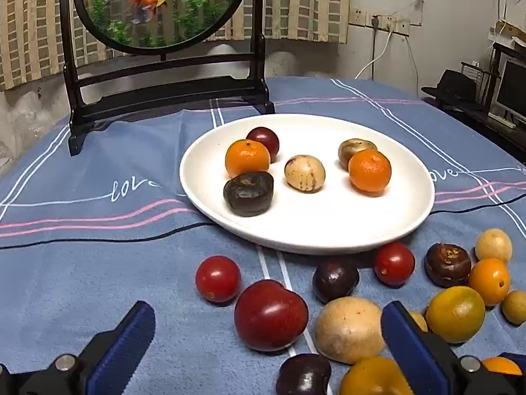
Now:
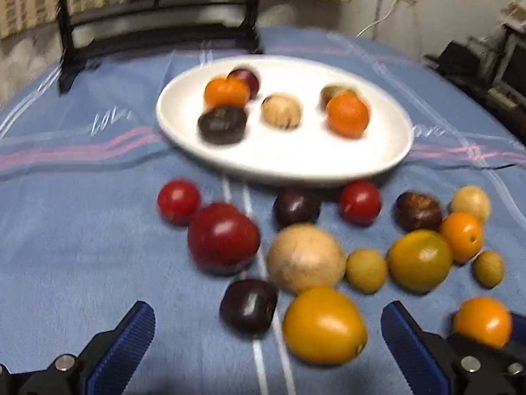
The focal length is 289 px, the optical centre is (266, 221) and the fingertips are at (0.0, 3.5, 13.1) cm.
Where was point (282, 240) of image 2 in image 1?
[330, 314]
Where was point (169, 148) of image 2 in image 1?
[199, 219]
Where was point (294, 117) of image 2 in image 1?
[318, 178]
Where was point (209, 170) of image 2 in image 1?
[243, 242]
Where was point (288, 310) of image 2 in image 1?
[342, 382]
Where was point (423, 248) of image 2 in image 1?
[460, 304]
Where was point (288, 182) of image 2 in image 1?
[324, 251]
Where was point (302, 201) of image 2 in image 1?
[341, 271]
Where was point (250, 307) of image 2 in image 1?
[307, 384]
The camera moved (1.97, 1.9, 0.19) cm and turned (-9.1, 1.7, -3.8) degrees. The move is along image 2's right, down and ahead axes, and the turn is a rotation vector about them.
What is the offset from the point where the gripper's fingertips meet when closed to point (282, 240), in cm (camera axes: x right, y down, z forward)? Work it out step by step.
Match in image 1: (330, 314)
Lens distortion: too large to triangulate
Estimated depth ≈ 15.9 cm
Right of the camera = (x - centre x) * depth / focal length = (282 - 266) * 15.9 / 289 = 0.9 cm
Down from the camera = (y - centre y) * depth / focal length = (240 - 221) * 15.9 / 289 = 1.0 cm
From the fingertips = (right, down, depth) - fingertips = (0.9, 1.0, 15.9) - (0.0, 3.5, 13.1) = (0.9, -2.5, 2.8) cm
If I closed now, would that point be between the fingertips? no
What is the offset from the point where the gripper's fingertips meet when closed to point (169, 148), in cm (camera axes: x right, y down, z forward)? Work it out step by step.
Match in image 1: (199, 219)
Lens distortion: too large to triangulate
Estimated depth ≈ 22.5 cm
Right of the camera ≈ -8.0 cm
Down from the camera ≈ -6.0 cm
From the fingertips = (right, down, depth) - fingertips = (-8.0, -6.0, 22.5) - (0.0, 3.5, 13.1) = (-8.0, -9.5, 9.4) cm
If I closed now, would that point be between the fingertips? no
